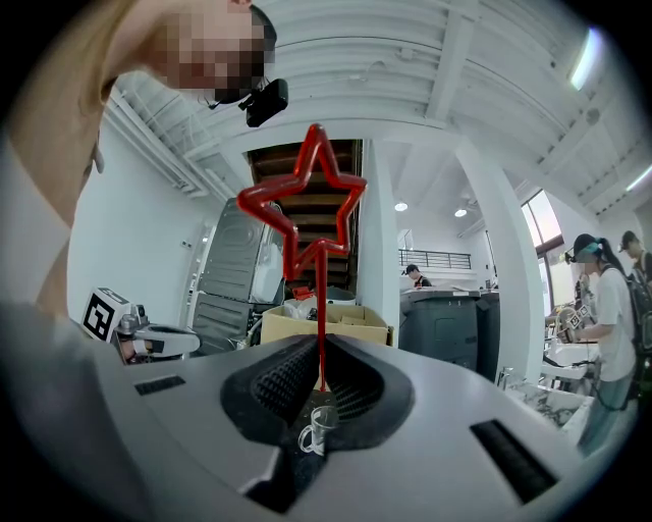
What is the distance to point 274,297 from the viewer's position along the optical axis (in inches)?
46.15

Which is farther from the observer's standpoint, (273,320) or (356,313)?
(356,313)

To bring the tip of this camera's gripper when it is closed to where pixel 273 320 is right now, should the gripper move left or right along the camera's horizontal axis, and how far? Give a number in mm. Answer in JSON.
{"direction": "left", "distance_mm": 207}

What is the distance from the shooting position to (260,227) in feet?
3.54

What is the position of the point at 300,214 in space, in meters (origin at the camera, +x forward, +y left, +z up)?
(2.133, 0.356, 0.644)

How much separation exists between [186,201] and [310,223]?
219.3 cm

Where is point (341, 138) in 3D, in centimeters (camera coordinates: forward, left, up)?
(124.4, -16.4, 117.1)

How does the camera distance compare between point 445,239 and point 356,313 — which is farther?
point 445,239

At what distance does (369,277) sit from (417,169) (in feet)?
7.51

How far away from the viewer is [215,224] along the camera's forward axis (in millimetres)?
2598

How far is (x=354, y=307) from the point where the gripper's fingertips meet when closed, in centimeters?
104.8

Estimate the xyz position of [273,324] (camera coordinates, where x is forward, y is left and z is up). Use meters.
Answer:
(0.592, 0.214, -0.273)

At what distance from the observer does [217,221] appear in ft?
8.64

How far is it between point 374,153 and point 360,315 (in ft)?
4.48

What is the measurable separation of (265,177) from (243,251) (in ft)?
4.32

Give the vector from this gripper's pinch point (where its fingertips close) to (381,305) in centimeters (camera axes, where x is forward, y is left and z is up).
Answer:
(69.1, -32.1, -20.2)

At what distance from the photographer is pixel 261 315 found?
3.298ft

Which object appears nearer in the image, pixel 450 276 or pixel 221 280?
pixel 221 280

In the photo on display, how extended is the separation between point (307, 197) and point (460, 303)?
6.409ft

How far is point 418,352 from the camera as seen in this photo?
0.77 metres

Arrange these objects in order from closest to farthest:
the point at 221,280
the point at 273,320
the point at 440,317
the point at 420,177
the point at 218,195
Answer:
the point at 273,320 → the point at 440,317 → the point at 221,280 → the point at 218,195 → the point at 420,177

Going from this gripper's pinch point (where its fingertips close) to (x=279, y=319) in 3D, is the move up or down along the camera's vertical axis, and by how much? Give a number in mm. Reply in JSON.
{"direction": "down", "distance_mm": 194}

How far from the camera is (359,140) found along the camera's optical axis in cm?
139.2

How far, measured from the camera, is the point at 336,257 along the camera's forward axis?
2527 mm

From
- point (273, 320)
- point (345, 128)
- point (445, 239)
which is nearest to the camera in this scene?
point (273, 320)

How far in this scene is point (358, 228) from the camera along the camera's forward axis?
2487 mm

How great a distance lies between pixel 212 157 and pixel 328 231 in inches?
78.87
